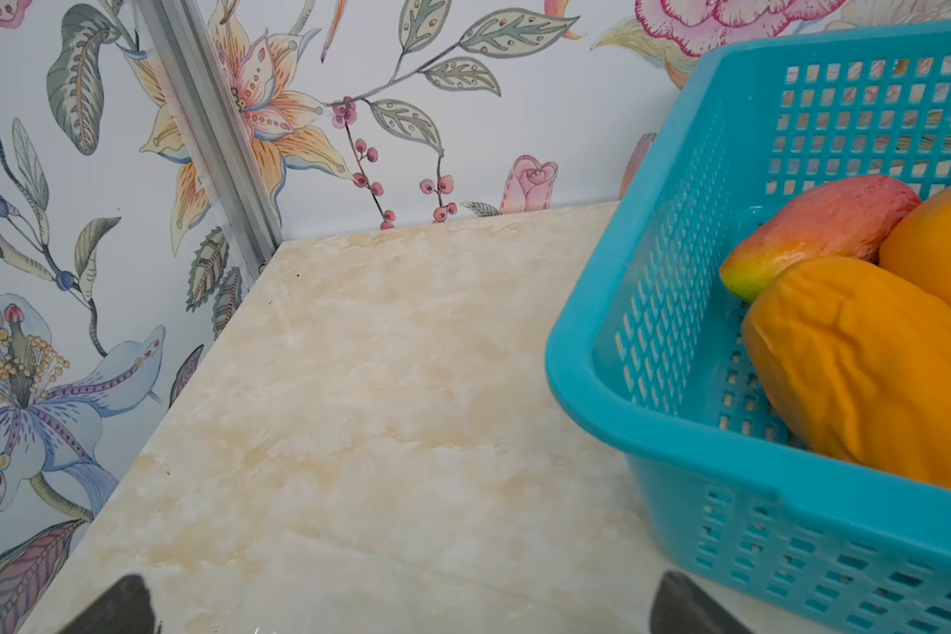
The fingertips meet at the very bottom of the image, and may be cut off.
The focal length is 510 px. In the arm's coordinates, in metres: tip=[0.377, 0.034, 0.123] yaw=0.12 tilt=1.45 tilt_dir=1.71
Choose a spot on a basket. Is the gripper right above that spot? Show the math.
Basket: at (948, 546)
Going straight down, the gripper lands: below the picture
Offset right in the picture ≈ 0.107 m
Offset up in the picture ≈ 0.009 m
Picture right, in the arm's axes = (cos(yaw), sin(yaw)) = (cos(0.12), sin(0.12)) = (0.993, 0.120)
Picture up, in the arm's axes = (-sin(yaw), cos(yaw)) = (-0.120, 0.993)
Move = offset right × picture right + offset up × picture up = 0.107 × (0.993, 0.120) + 0.009 × (-0.120, 0.993) = (0.105, 0.022) m
Target = tip + move = (0.377, 0.034) + (0.105, 0.022) = (0.482, 0.056) m
Length of the move = √(0.105² + 0.022²) = 0.107 m
Lined up (within 0.02 m)? 0.107 ≥ 0.02, so no
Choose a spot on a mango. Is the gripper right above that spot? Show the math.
Mango: at (841, 219)
Going straight down, the gripper lands: below the picture
Offset right in the picture ≈ 0.219 m
Offset up in the picture ≈ 0.193 m
Picture right, in the arm's axes = (cos(yaw), sin(yaw)) = (cos(0.12), sin(0.12)) = (0.993, 0.120)
Picture up, in the arm's axes = (-sin(yaw), cos(yaw)) = (-0.120, 0.993)
Move = offset right × picture right + offset up × picture up = 0.219 × (0.993, 0.120) + 0.193 × (-0.120, 0.993) = (0.194, 0.218) m
Target = tip + move = (0.377, 0.034) + (0.194, 0.218) = (0.571, 0.252) m
Length of the move = √(0.194² + 0.218²) = 0.292 m
Lined up (within 0.02 m)? 0.292 ≥ 0.02, so no
